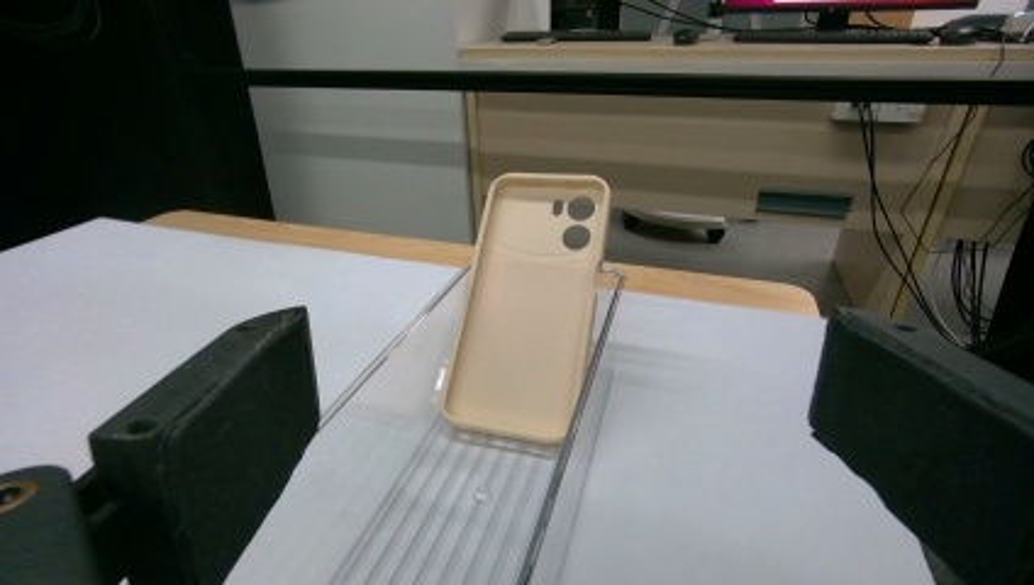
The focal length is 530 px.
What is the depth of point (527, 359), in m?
0.306
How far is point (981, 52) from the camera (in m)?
1.094
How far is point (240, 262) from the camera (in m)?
0.527
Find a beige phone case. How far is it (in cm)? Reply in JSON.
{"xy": [530, 325], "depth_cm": 31.4}
